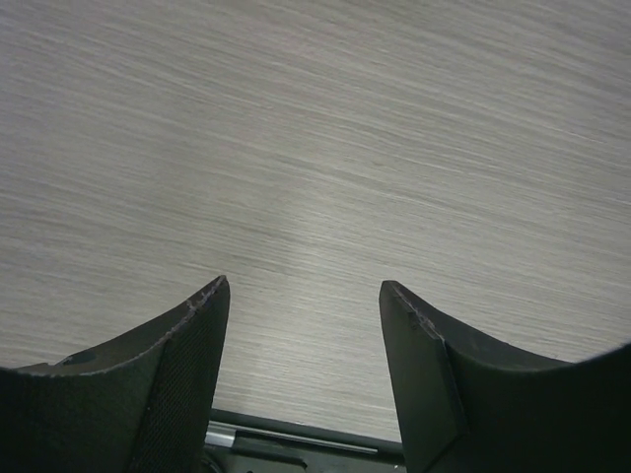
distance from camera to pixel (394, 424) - 35.9 centimeters.
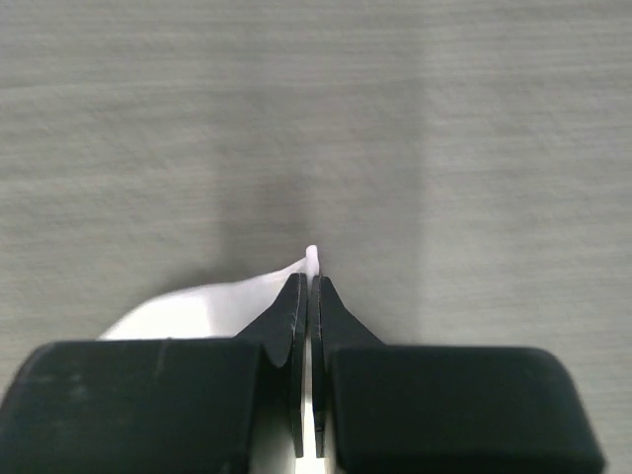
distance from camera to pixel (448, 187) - 15.3 centimeters.
